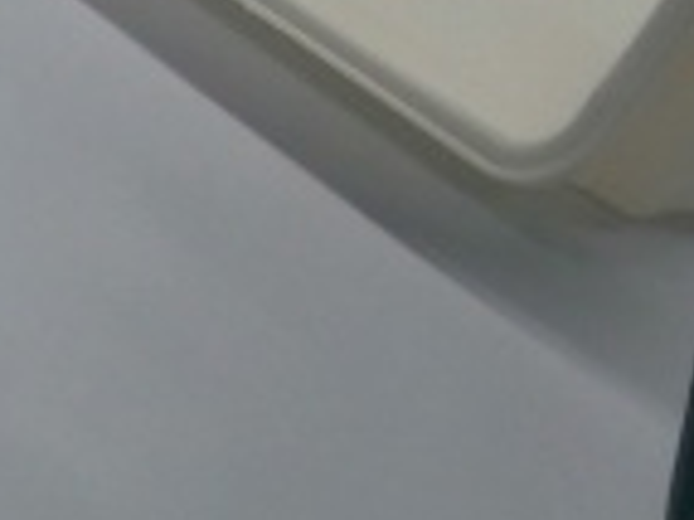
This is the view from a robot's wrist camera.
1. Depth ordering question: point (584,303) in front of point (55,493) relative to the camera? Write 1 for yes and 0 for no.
0
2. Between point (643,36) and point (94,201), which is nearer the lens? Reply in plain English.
Closer: point (643,36)
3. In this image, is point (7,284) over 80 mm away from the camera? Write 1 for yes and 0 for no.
1
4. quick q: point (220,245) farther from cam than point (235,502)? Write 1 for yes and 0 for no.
1
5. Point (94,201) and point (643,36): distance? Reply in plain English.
About 100 mm.
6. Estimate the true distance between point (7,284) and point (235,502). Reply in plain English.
Looks like 59 mm.
